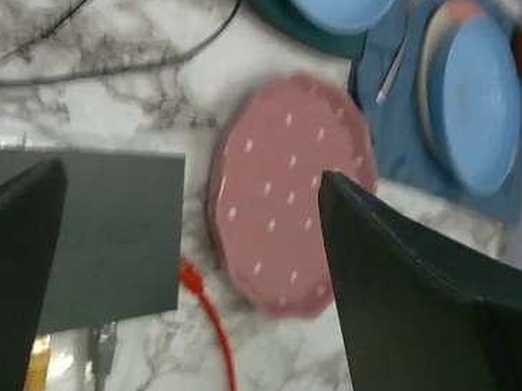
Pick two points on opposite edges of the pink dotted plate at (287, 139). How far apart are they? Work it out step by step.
True size ≈ 17.8 cm
Opposite edges: (258, 306), (300, 78)
Size in pixels = √((300 - 258)² + (306 - 78)²) = 232 px
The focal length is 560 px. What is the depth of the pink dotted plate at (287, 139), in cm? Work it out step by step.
Depth = focal length · true size / size in pixels = 560 · 17.8 / 232 = 43.0 cm
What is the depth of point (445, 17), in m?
0.619
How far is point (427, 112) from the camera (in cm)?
58.6
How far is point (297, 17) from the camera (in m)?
0.446
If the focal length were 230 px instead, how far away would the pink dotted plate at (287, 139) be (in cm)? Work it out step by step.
Depth = focal length · true size / size in pixels = 230 · 17.8 / 232 = 17.6 cm
